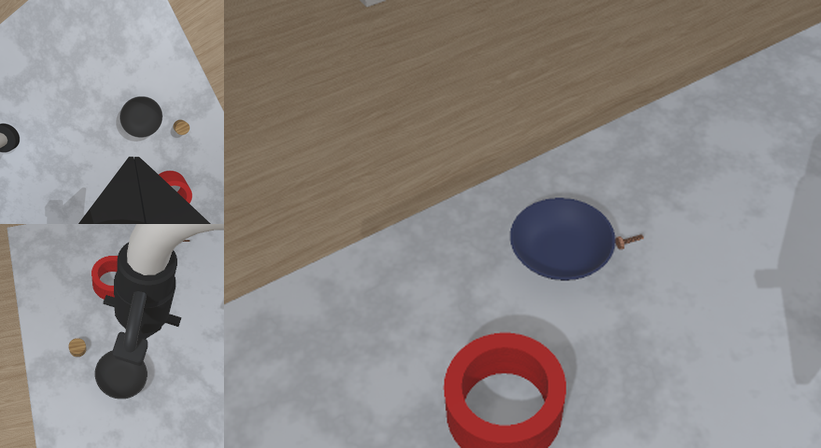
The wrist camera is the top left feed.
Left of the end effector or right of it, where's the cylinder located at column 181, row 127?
Right, as far as I can tell.
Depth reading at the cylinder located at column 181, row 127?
That's 39.2 cm.
